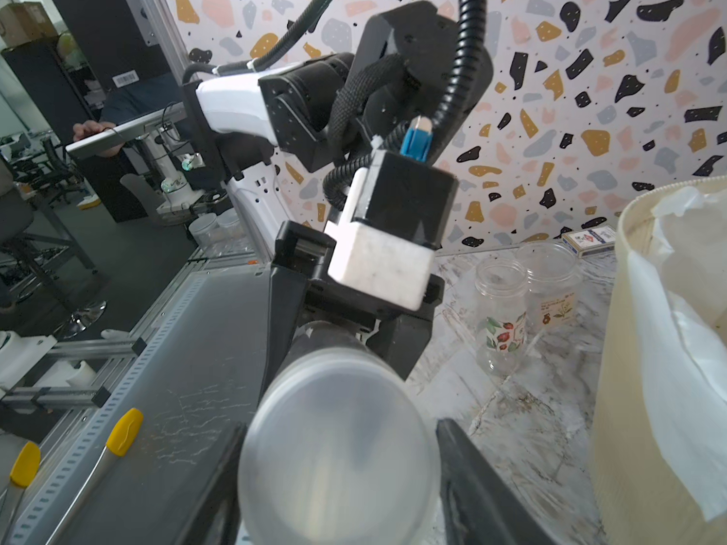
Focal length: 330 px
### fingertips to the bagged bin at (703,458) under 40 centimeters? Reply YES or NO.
YES

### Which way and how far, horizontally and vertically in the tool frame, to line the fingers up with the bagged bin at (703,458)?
right 15.8 centimeters, down 5.2 centimeters

